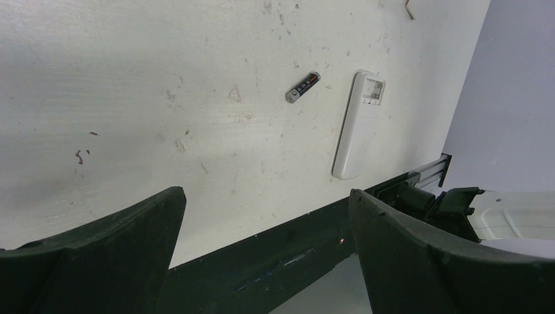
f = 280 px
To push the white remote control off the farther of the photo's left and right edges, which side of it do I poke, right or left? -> right
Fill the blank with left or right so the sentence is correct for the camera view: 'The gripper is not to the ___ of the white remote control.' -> right
